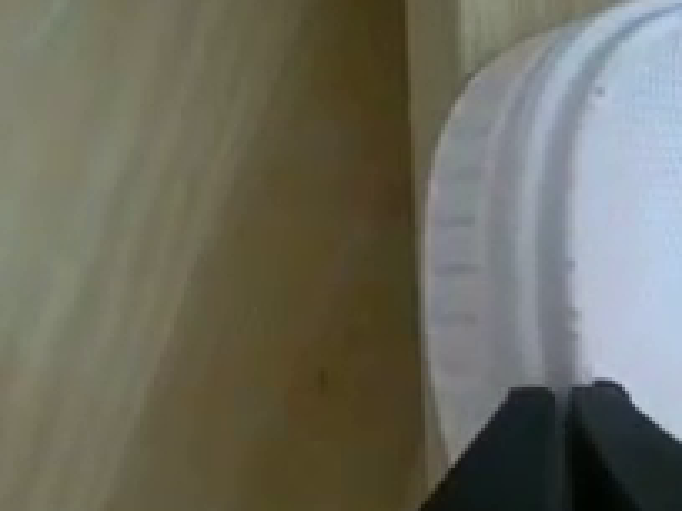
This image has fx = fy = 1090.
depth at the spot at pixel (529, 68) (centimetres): 13.3
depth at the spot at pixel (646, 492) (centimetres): 7.7
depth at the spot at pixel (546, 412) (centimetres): 9.6
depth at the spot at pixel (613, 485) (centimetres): 8.0
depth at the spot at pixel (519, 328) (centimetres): 12.1
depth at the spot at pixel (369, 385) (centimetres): 17.9
